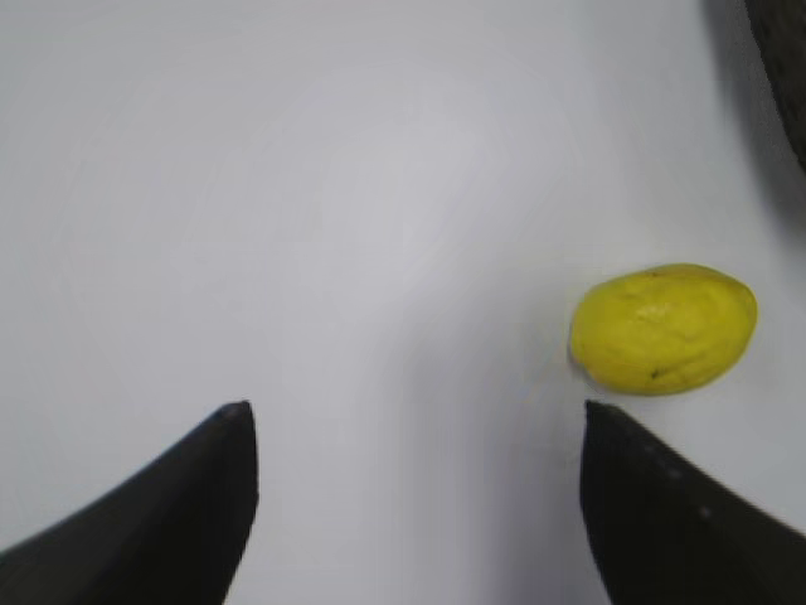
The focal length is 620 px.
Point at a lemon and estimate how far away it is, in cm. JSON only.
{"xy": [664, 329], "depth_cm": 27.7}
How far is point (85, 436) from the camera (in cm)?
38.1
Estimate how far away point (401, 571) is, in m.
0.349
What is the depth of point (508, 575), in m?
0.340
